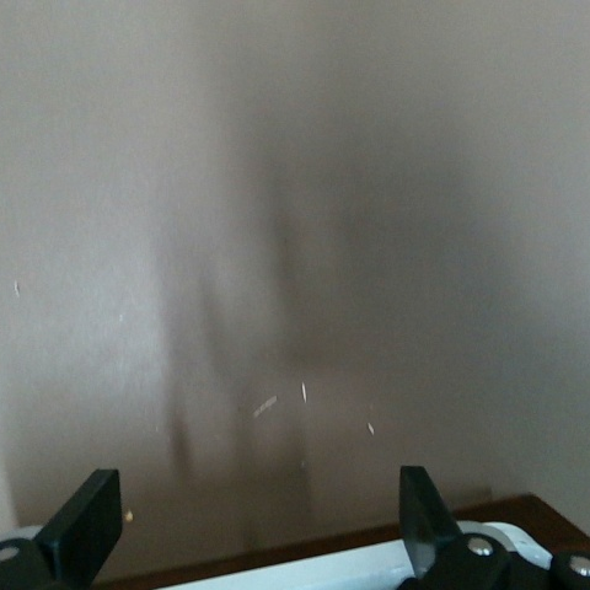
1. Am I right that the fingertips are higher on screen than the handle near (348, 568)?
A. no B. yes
B.
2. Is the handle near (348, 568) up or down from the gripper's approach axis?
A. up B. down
B.
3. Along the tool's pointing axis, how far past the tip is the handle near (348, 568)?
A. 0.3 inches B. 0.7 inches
B.
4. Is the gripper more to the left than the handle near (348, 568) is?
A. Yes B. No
A.
